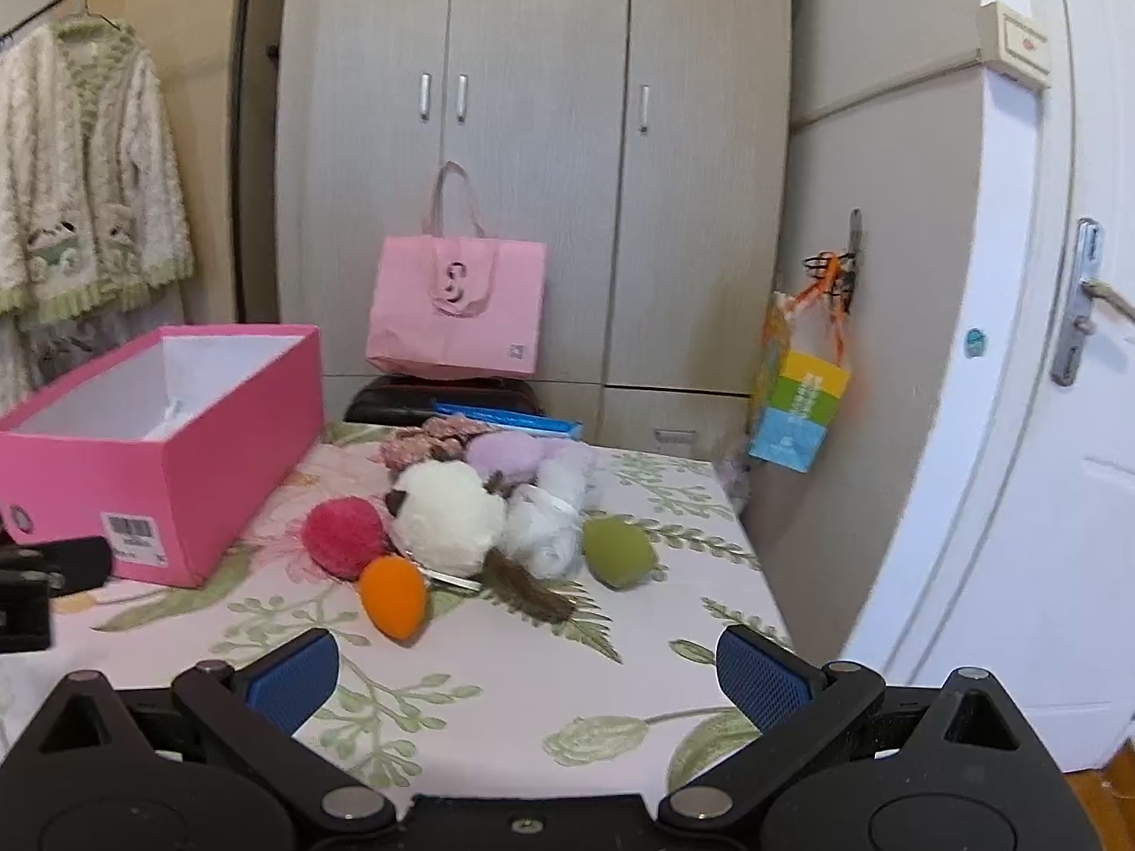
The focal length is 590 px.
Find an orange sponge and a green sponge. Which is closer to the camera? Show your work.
Orange sponge: at (390, 583), depth ≈ 33.0 cm
Green sponge: at (619, 551), depth ≈ 38.0 cm
Comparison: 33.0 < 38.0
Closer to the camera: orange sponge
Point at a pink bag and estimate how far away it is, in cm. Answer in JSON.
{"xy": [457, 309], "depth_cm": 102.7}
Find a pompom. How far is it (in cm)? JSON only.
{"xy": [342, 533], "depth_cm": 36.8}
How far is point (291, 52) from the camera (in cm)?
86.4
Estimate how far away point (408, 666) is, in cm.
31.5
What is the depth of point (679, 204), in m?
1.04
